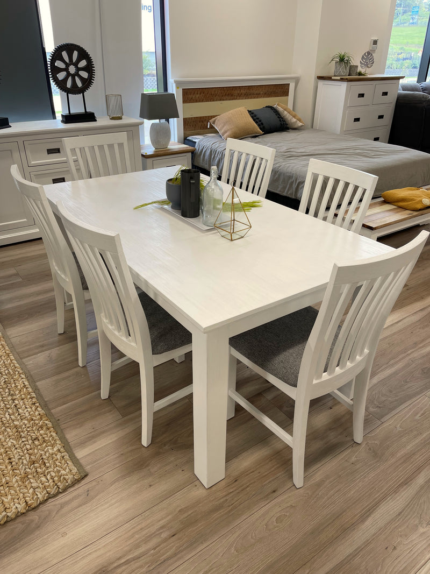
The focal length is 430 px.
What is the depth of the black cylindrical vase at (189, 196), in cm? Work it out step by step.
Edges: (190, 168), (190, 218)
True span: about 22.0 cm
Apparent span = 218 - 168 = 50 px
Depth = focal length * true span / apparent span = 430 * 22.0 / 50 = 189.2 cm
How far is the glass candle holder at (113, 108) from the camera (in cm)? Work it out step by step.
Edges: (113, 94), (115, 120)
True span: about 22.4 cm
Apparent span = sqrt((115 - 113)^2 + (120 - 94)^2) = 26 px
Depth = focal length * true span / apparent span = 430 * 22.4 / 26 = 370.5 cm
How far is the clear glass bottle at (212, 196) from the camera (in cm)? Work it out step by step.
Edges: (213, 166), (211, 227)
True span: about 25.7 cm
Apparent span = sqrt((213 - 211)^2 + (227 - 166)^2) = 61 px
Depth = focal length * true span / apparent span = 430 * 25.7 / 61 = 181.2 cm
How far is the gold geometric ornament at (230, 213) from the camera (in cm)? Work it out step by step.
Edges: (228, 194), (246, 235)
True span: about 19.9 cm
Apparent span = sqrt((246 - 228)^2 + (235 - 194)^2) = 45 px
Depth = focal length * true span / apparent span = 430 * 19.9 / 45 = 190.2 cm
